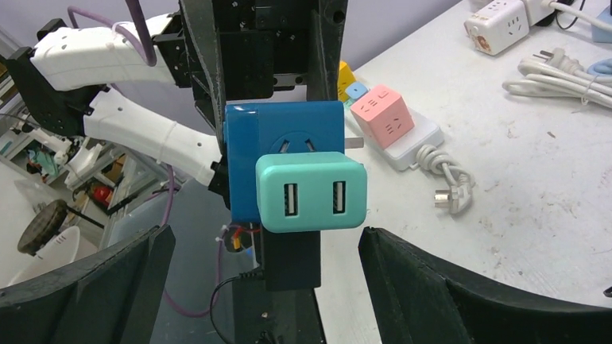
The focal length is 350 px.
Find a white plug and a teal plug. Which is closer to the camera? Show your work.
White plug: pixel (496, 25), depth ≈ 50.2 cm
Teal plug: pixel (311, 183), depth ≈ 12.2 cm
Compare the depths: 12.2 < 50.2
Answer: teal plug
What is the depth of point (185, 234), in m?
0.735
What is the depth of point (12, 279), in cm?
205.8
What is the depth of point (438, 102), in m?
0.549
